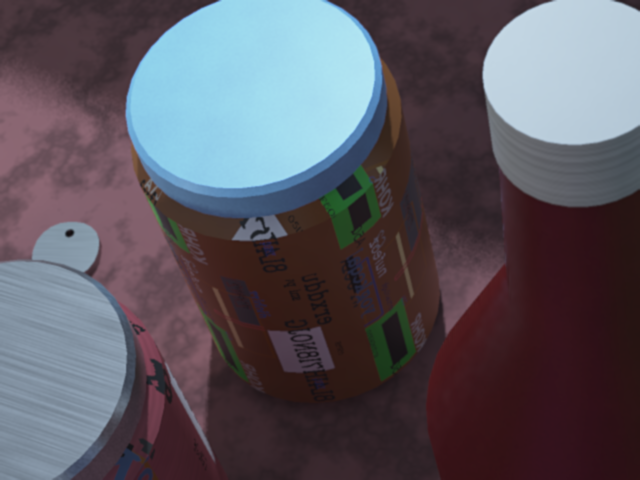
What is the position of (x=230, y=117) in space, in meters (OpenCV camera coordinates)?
(-0.027, -0.037, 0.467)

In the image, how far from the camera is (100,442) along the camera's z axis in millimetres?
409

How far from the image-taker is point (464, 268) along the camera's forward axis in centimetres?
58.1

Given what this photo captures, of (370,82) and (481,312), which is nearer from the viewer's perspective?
(481,312)

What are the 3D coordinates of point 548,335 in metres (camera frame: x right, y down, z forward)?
(0.043, 0.018, 0.287)

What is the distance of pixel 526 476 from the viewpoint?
0.310 m

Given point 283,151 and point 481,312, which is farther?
point 283,151

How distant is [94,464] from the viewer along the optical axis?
0.409 metres

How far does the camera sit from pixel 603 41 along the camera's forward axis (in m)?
0.245

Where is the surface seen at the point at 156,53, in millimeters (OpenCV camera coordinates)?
(-52, -60, 487)

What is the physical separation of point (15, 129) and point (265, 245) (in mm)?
230

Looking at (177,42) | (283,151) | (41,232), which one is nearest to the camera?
(283,151)

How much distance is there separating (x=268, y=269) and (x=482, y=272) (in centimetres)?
12.7

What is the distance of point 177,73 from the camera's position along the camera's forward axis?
0.481 meters

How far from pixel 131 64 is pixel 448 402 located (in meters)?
0.376

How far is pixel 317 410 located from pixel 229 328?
5.6 cm

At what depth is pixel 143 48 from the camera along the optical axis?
2.209 feet

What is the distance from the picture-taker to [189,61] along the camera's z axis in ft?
1.584

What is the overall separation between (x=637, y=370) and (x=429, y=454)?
25.8cm

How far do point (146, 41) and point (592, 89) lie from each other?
1.496 feet

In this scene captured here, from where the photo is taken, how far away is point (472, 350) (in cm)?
31.5

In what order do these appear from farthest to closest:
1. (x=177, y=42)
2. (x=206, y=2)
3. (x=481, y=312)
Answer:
(x=206, y=2)
(x=177, y=42)
(x=481, y=312)
